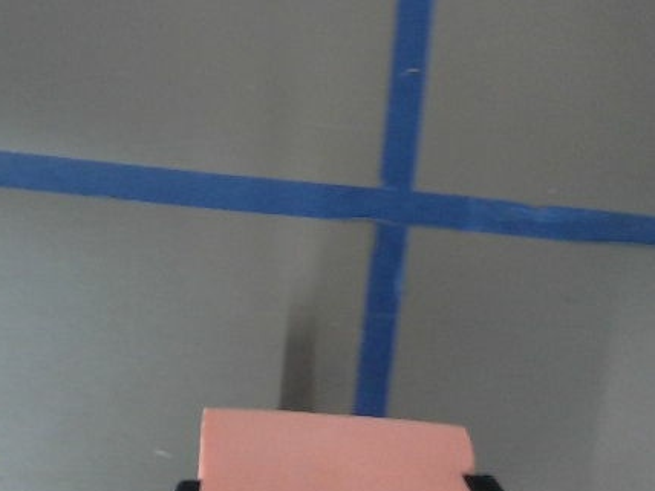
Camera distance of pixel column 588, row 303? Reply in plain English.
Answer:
The camera is separated from pixel column 588, row 303 by 0.211m.
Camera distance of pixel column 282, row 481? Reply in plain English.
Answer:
The camera is separated from pixel column 282, row 481 by 0.141m.
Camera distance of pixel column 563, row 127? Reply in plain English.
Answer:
The camera is separated from pixel column 563, row 127 by 0.205m.
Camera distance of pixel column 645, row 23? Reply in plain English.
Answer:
The camera is separated from pixel column 645, row 23 by 0.203m.
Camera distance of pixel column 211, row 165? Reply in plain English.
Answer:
The camera is separated from pixel column 211, row 165 by 0.199m.
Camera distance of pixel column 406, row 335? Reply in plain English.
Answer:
The camera is separated from pixel column 406, row 335 by 0.209m.
